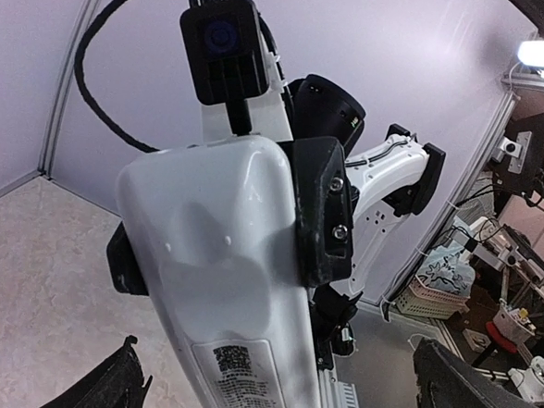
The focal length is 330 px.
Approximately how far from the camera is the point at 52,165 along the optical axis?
757 mm

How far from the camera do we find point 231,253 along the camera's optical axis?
0.084 meters

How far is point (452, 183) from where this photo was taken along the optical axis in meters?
0.751

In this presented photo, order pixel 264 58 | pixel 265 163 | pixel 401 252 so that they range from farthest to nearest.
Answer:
1. pixel 401 252
2. pixel 264 58
3. pixel 265 163

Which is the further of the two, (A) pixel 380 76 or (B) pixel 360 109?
(A) pixel 380 76

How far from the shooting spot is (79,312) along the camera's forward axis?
1.438 ft

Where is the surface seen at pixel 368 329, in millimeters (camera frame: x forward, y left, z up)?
(770, -247, -322)

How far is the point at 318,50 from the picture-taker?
0.640 meters

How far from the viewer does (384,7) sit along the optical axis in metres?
0.596

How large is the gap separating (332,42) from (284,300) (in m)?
0.669

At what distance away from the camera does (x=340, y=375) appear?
58.1 cm

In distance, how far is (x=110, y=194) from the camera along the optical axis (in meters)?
0.786

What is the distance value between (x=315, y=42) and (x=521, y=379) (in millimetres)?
1136

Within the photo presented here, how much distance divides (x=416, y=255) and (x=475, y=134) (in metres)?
0.359

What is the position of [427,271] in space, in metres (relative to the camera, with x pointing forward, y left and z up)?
(0.862, -0.452, -0.196)

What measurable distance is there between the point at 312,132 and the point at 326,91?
3.3 cm

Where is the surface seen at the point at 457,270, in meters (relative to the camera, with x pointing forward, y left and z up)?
(0.917, -0.593, -0.213)

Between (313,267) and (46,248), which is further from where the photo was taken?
(46,248)

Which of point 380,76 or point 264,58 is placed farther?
point 380,76

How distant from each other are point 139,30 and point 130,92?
148mm

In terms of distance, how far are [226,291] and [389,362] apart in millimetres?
745

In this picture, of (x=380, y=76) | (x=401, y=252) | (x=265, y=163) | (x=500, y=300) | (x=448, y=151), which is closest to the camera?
(x=265, y=163)

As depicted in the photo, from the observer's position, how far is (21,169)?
0.638m
